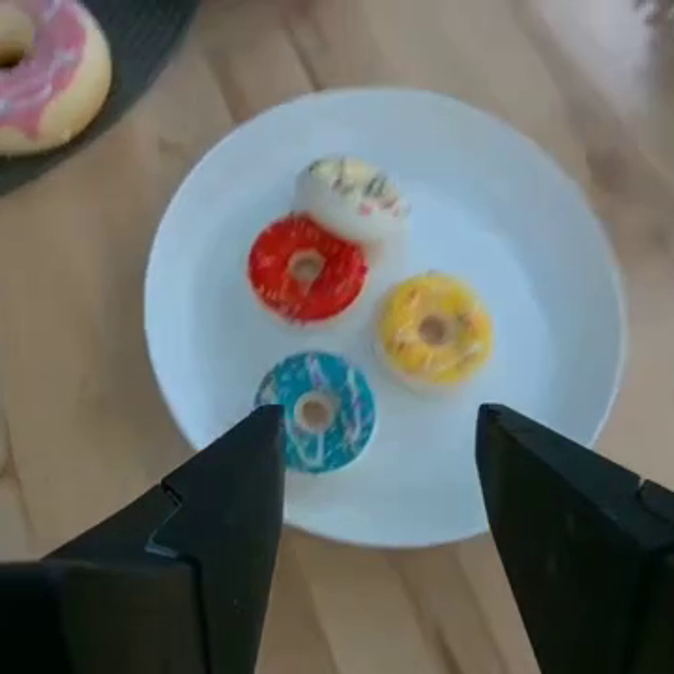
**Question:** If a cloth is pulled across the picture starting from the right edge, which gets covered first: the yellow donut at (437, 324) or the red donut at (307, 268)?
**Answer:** the yellow donut

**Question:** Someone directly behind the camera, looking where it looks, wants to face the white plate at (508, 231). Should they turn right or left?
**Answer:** right

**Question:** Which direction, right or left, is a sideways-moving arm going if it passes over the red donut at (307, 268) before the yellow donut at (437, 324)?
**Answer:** right

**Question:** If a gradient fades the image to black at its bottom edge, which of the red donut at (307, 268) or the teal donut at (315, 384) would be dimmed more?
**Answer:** the teal donut

